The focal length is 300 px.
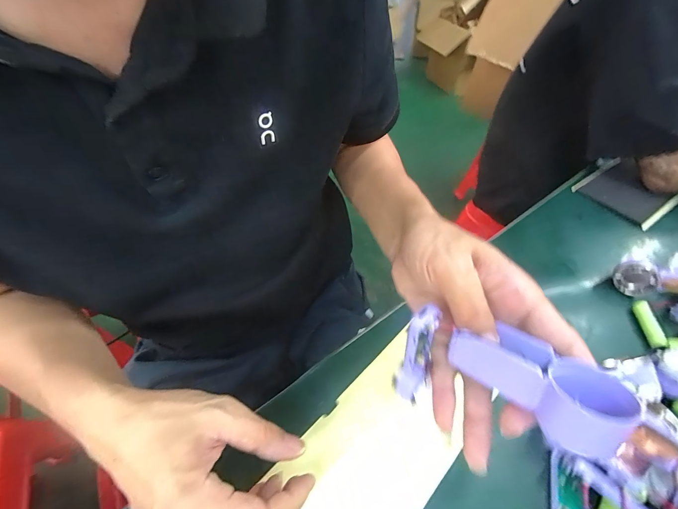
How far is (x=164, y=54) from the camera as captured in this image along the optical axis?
0.490ft

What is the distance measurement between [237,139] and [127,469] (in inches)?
9.16

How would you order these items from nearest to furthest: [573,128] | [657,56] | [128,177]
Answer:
[128,177] < [657,56] < [573,128]

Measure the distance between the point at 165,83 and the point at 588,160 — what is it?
68.2 cm

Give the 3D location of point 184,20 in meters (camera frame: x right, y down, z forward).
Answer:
(-0.074, -0.113, 0.146)

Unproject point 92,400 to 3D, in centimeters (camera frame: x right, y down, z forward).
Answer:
(-16.9, 10.0, 20.8)

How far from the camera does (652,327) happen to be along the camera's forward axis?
337 millimetres

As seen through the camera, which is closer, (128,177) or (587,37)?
(128,177)

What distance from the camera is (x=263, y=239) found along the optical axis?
1.067 feet

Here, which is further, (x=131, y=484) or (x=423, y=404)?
(x=423, y=404)

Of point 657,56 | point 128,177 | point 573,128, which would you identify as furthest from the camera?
point 573,128

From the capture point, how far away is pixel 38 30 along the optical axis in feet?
0.470

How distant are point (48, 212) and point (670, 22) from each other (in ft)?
2.379

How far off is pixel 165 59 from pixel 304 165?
0.144m

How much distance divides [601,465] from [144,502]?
0.316 meters

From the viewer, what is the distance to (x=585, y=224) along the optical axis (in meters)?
0.468

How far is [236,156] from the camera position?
249mm

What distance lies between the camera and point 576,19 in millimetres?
527

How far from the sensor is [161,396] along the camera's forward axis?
0.691 feet

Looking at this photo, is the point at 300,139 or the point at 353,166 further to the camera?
the point at 353,166

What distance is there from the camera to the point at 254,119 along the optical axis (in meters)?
0.233

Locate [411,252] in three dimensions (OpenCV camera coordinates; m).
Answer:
(0.051, -0.001, 0.214)

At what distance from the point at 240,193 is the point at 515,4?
126.9cm
